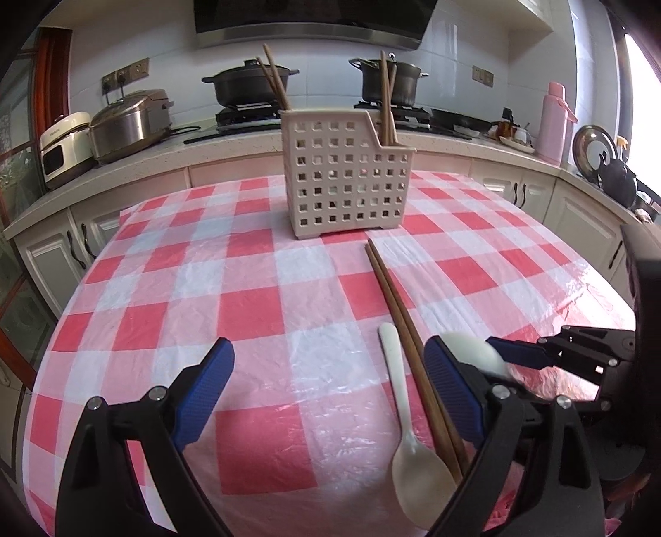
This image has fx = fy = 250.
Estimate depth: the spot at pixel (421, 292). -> Approx. 9 in.
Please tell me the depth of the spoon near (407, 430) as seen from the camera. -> Approx. 5 in.
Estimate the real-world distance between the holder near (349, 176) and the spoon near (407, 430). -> Approx. 10 in.
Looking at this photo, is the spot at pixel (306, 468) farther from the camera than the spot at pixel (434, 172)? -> No.
